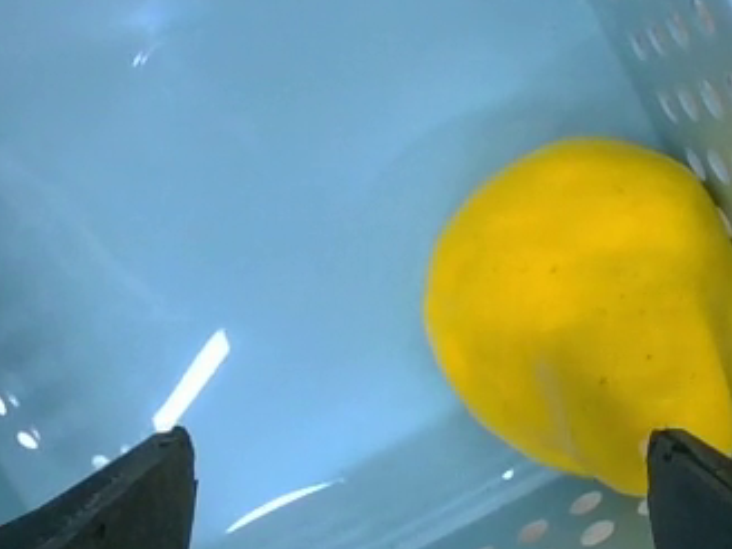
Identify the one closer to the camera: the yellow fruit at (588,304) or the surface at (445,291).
the yellow fruit at (588,304)
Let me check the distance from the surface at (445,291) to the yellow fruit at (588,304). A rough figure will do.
about 37 millimeters
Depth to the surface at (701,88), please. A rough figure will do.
about 185 millimeters
